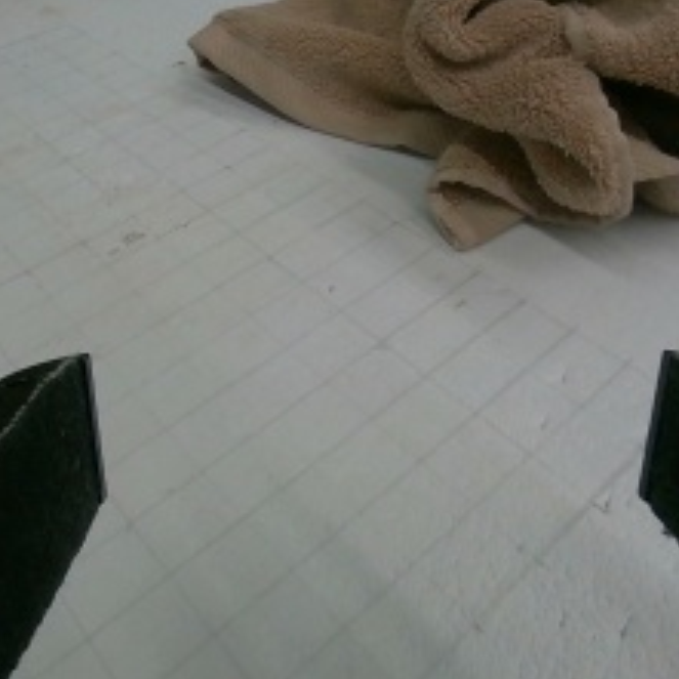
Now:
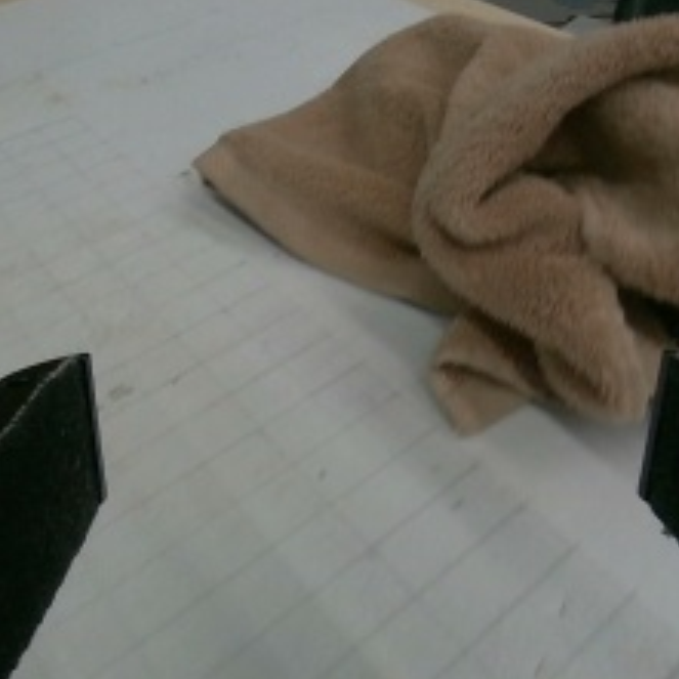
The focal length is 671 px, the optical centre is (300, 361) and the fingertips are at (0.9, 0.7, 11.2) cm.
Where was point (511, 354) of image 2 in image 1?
[504, 172]
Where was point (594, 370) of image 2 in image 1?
[582, 148]
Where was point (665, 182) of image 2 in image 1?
out of view
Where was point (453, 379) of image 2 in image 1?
[450, 200]
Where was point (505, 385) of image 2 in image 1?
[500, 201]
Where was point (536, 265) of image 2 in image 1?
[523, 68]
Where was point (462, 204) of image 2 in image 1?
[450, 18]
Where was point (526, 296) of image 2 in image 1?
[516, 95]
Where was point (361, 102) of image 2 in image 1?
out of view
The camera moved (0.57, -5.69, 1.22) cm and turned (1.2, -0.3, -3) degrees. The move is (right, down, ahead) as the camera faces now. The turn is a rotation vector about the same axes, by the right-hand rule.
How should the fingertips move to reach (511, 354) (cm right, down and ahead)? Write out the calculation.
Match in image 1: (504, 172)
Lens distortion: small
With the camera's turn undone = (504, 172) rotated by (-1.2, 0.3, 3) degrees = (516, 198)
Shift in y = 198 - 354 = -156 px
Pixels from centre = 198 - 361 = -163 px
Depth = (focal length * move down - pixels from centre * move ahead) / shift = (671 * (-5.69) - (-163) * 1.22) / (-156) = (-3817.99 - (-198.86)) / (-156) = -3619.13 / (-156) = 23.2 cm
Right of the camera = (x - centre x) * depth / focal length = (511 - 300) * 23.2 / 671 = 7.3 cm
Down from the camera = (y - centre y) * depth / focal length = (354 - 361) * 23.2 / 671 = -0.2 cm
From the fingertips = (right, down, depth) - fingertips = (7.3, -0.2, 23.2) - (0.9, 0.7, 11.2) = (6.4, -0.9, 12.0) cm
Is that point where the fingertips would close? no
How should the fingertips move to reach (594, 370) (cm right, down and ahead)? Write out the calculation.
Match in image 1: (582, 148)
Lens distortion: small
With the camera's turn undone = (582, 148) rotated by (-1.2, 0.3, 3) degrees = (595, 178)
Shift in y = 178 - 370 = -192 px
Pixels from centre = 178 - 361 = -183 px
Depth = (focal length * move down - pixels from centre * move ahead) / shift = (671 * (-5.69) - (-183) * 1.22) / (-192) = (-3817.99 - (-223.26)) / (-192) = -3594.73 / (-192) = 18.7 cm
Right of the camera = (x - centre x) * depth / focal length = (594 - 300) * 18.7 / 671 = 8.2 cm
Down from the camera = (y - centre y) * depth / focal length = (370 - 361) * 18.7 / 671 = 0.3 cm
From the fingertips = (right, down, depth) - fingertips = (8.2, 0.3, 18.7) - (0.9, 0.7, 11.2) = (7.3, -0.4, 7.5) cm
Is that point where the fingertips would close? no
